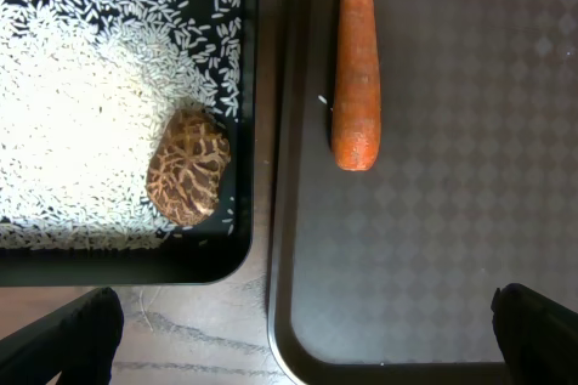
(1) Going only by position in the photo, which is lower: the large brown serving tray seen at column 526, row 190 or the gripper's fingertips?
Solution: the gripper's fingertips
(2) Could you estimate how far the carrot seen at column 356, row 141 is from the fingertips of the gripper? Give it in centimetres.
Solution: 14.0
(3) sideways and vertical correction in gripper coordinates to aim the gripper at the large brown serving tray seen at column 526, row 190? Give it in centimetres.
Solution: 14.9 right and 6.1 down
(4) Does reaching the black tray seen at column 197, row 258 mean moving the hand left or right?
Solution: left
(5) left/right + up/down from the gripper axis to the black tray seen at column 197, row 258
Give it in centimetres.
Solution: 6.6 left and 8.0 down
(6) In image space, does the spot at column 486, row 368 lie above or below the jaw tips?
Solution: below
